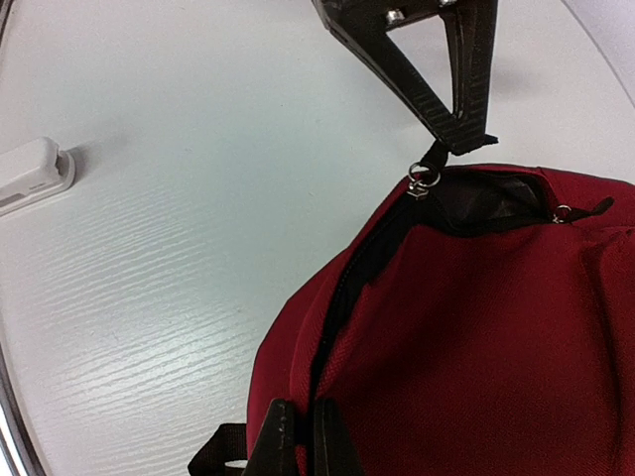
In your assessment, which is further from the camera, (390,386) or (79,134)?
(79,134)

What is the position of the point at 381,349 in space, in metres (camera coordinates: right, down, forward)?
(0.032, 0.051, 0.149)

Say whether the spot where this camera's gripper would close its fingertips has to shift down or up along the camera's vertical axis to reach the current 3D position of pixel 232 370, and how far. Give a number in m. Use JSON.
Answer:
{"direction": "down", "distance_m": 0.028}

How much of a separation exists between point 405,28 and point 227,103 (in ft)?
0.564

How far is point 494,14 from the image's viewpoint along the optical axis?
0.320ft

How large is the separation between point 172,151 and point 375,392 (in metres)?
0.193

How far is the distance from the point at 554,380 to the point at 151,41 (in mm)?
371

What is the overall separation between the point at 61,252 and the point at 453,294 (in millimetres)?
249

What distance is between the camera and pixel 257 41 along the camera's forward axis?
24.0cm

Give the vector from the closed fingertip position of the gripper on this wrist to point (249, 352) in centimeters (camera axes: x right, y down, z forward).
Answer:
(-3.9, 1.7, 10.1)

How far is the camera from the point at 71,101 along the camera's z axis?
21.7cm

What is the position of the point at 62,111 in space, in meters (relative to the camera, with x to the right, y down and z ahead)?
(-0.202, -0.104, 0.215)

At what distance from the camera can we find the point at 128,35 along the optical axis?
23.4cm

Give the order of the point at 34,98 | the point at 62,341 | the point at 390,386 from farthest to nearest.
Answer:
1. the point at 34,98
2. the point at 62,341
3. the point at 390,386

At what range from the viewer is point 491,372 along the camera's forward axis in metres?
0.147

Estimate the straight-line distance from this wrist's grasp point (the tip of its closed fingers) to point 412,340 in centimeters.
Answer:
7.5

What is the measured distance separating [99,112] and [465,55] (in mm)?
248

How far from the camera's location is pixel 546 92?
10.25 inches

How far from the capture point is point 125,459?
0.562 feet

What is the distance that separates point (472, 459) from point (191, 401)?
0.528ft

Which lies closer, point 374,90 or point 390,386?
point 390,386

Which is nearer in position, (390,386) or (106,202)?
(390,386)

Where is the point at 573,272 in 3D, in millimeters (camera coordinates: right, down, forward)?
(159, 20, 164)

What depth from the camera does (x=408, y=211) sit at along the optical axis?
14.4cm

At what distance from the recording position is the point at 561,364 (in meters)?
0.143

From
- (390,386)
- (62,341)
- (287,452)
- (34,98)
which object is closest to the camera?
(287,452)

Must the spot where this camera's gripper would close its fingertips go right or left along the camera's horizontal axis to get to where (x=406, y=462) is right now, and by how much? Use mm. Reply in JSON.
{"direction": "right", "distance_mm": 42}
